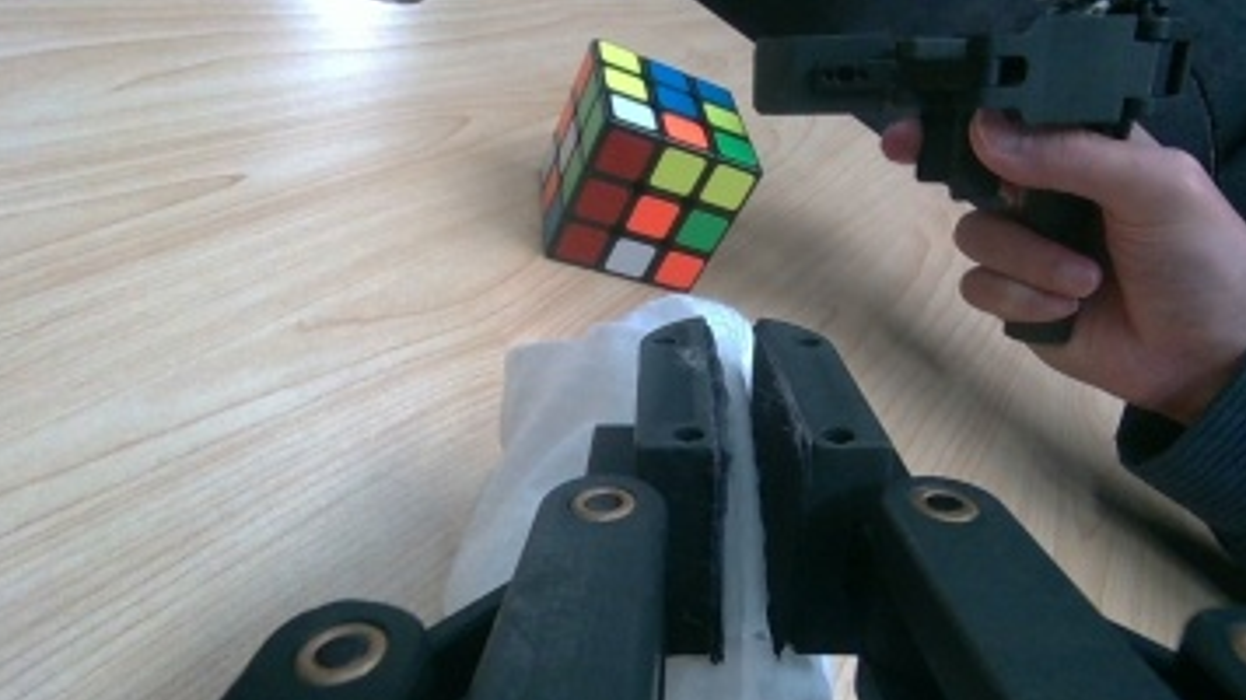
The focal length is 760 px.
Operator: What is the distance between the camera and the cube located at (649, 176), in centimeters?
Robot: around 24.4cm
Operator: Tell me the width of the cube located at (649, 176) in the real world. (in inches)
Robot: around 2.8in
